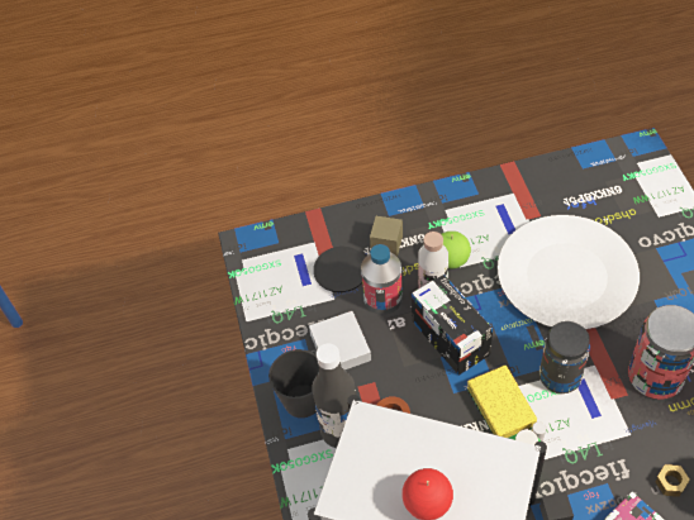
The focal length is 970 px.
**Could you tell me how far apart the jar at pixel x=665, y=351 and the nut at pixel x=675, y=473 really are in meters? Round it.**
0.2m

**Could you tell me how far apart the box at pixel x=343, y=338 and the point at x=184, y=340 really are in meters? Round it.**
0.9m

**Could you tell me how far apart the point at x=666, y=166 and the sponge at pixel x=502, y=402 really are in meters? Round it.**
0.6m

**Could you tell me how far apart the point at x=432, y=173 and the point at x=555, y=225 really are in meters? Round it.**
1.0m

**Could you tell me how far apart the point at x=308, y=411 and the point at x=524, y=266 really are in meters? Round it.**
0.4m

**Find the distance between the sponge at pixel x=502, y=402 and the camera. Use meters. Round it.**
1.4m

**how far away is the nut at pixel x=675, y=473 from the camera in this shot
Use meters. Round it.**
1.4m

